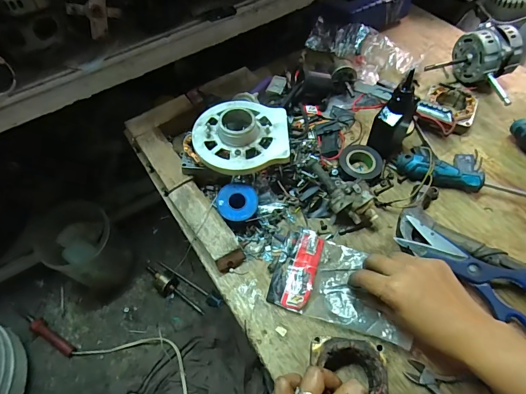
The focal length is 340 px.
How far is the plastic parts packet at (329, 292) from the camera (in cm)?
41.3
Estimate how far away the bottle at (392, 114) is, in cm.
47.9
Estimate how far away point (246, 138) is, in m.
0.441
